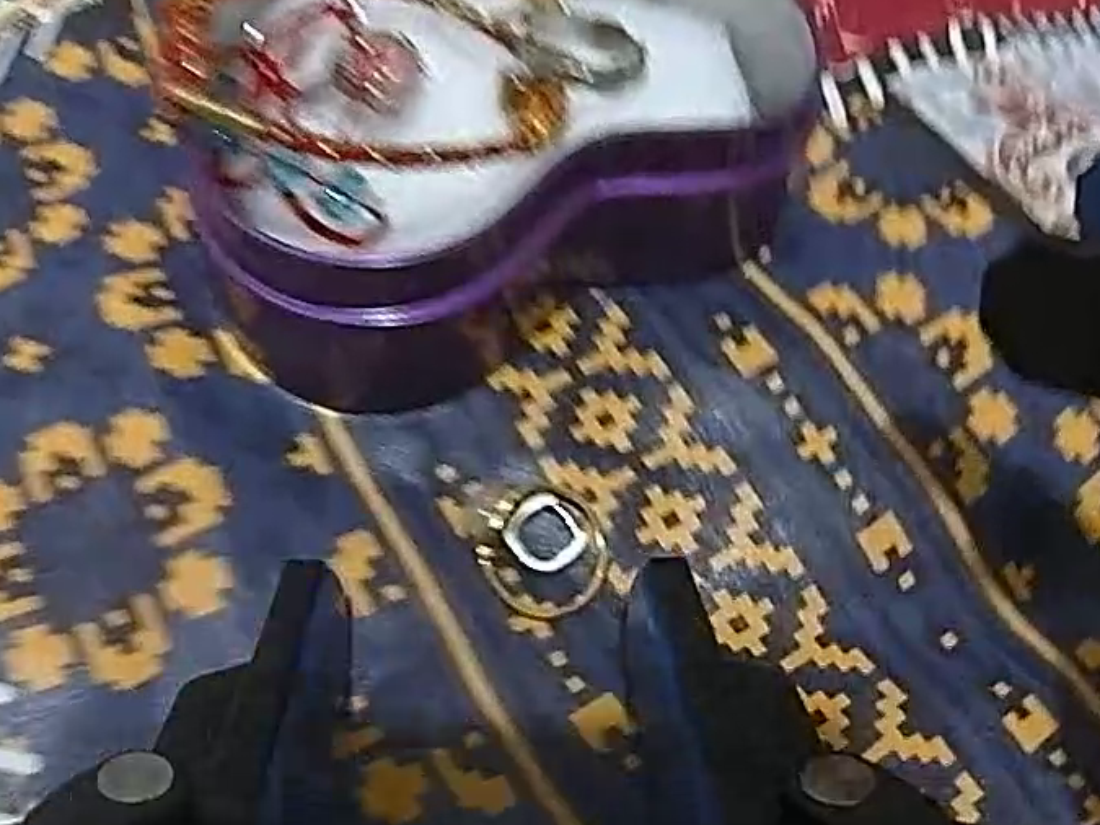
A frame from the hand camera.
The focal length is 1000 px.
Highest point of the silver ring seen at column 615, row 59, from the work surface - 1.7 cm
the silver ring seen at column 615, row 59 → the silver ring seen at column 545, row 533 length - 7.9 cm
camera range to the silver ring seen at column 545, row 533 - 13.9 cm
